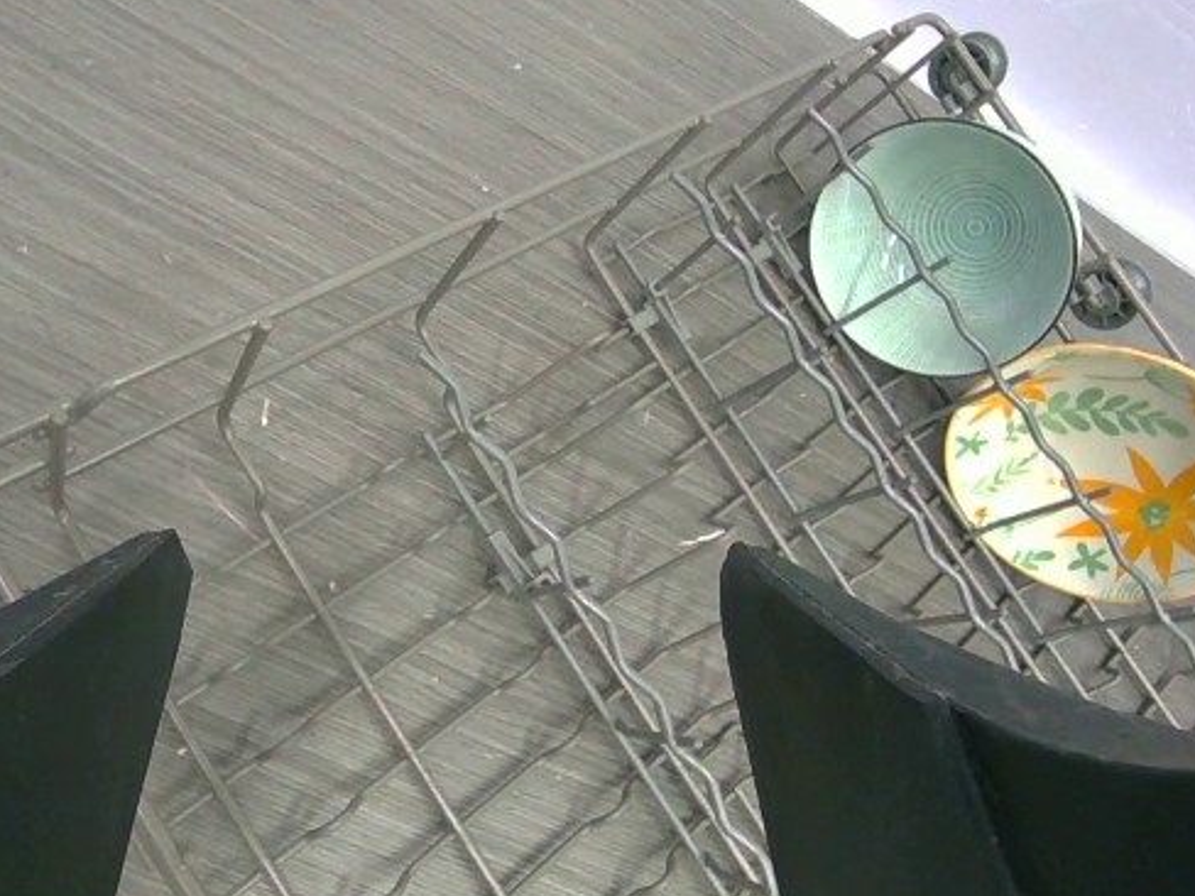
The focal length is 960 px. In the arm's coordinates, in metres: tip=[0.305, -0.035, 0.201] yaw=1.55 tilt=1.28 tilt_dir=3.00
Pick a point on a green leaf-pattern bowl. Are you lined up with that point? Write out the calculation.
Green leaf-pattern bowl: at (1154, 436)
Spot straight below the gripper: (245, 696)
Gap right in the image ~ 0.366 m
Gap up in the image ~ 0.117 m
Image right, in the arm's axes = (cos(yaw), sin(yaw)) = (cos(1.55), sin(1.55)) = (0.021, 1.000)
Image up, in the arm's axes = (-sin(yaw), cos(yaw)) = (-1.000, 0.021)
Move = gap right * image right + gap up * image up = 0.366 * (0.021, 1.000) + 0.117 * (-1.000, 0.021) = (-0.109, 0.368) m
New position = tip + move = (0.305, -0.035) + (-0.109, 0.368) = (0.196, 0.333) m
Length of the move = sqrt((-0.109)**2 + 0.368**2) = 0.384 m
Lined up (within 0.02 m)? 0.384 >= 0.02, so no
